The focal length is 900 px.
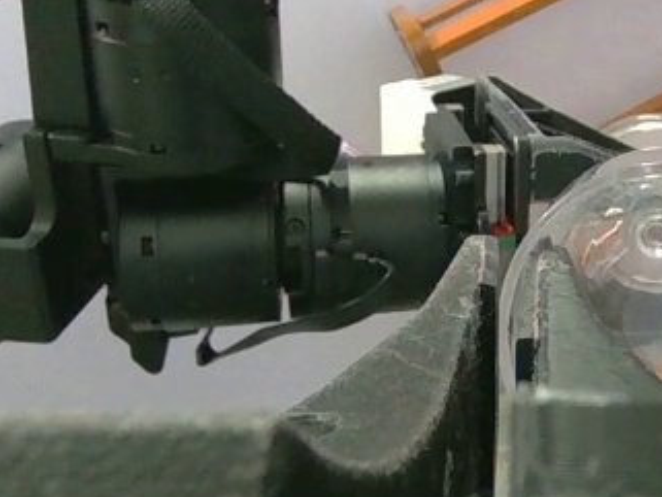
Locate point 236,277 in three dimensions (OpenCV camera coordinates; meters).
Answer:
(-0.028, 0.008, 0.298)

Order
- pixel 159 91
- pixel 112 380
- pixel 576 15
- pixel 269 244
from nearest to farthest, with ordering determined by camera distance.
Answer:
pixel 159 91 < pixel 269 244 < pixel 576 15 < pixel 112 380

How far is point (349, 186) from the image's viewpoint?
300 millimetres

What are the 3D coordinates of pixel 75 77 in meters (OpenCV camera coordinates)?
(-0.072, -0.051, 0.282)

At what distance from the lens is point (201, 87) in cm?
27.0

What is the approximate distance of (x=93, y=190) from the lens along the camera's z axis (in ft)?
1.01

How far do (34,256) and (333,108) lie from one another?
0.38m

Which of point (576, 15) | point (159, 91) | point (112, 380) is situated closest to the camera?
point (159, 91)

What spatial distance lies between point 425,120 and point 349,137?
307 millimetres

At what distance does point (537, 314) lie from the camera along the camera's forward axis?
0.360ft

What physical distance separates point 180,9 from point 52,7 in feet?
0.13

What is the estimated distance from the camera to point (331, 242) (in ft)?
0.98

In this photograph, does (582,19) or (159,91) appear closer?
(159,91)

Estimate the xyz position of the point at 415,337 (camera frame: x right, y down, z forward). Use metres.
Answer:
(0.010, 0.010, 0.106)

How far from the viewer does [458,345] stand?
3.93 inches

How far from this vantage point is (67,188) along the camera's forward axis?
0.988 feet

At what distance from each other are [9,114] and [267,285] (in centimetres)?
40.0

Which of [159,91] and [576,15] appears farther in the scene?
[576,15]

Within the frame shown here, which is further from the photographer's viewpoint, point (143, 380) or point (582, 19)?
point (143, 380)

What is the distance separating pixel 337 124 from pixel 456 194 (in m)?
0.37

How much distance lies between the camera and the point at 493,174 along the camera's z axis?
27.8 cm

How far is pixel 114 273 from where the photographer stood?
310 mm

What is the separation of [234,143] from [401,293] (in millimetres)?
74
